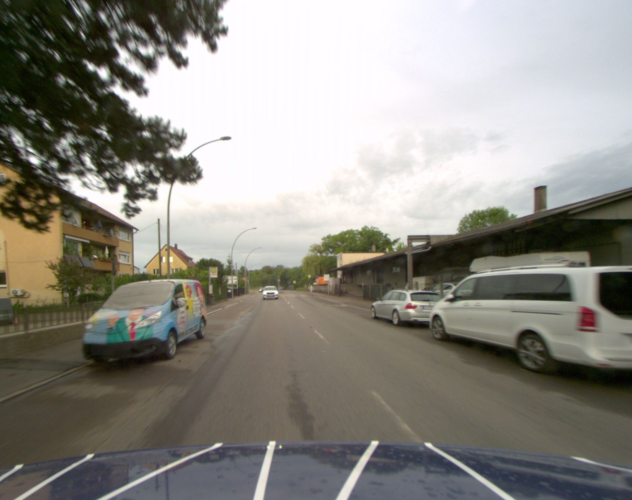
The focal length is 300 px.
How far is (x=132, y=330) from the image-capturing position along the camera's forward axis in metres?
5.29

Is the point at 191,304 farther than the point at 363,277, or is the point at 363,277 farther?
the point at 363,277

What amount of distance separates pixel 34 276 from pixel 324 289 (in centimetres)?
4160

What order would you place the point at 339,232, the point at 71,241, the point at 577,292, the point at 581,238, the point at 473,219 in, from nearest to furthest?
the point at 577,292, the point at 581,238, the point at 71,241, the point at 473,219, the point at 339,232

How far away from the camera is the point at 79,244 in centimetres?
2510

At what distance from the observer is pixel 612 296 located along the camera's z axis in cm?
490

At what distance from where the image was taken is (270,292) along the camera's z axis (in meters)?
36.4

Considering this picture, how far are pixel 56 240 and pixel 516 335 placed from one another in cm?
2936

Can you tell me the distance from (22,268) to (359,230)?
203 ft

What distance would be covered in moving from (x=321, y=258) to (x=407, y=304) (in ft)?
222

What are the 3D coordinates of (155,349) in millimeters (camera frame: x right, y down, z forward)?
(-3211, 1953, 5439)

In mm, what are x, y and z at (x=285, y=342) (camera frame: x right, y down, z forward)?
(-964, 2726, 8618)

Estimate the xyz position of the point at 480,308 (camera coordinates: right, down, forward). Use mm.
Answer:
(3616, 1361, 7308)

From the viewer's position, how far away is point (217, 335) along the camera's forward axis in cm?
1002

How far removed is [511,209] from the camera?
46.9 m

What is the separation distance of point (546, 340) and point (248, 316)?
43.9ft

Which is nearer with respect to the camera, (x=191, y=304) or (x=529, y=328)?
(x=529, y=328)

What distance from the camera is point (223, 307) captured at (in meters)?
24.3

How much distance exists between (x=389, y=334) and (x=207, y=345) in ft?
19.8

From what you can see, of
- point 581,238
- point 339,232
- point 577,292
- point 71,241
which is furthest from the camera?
point 339,232

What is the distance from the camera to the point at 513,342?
20.5 feet

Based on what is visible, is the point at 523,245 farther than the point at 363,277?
No

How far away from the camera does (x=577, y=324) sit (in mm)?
5133
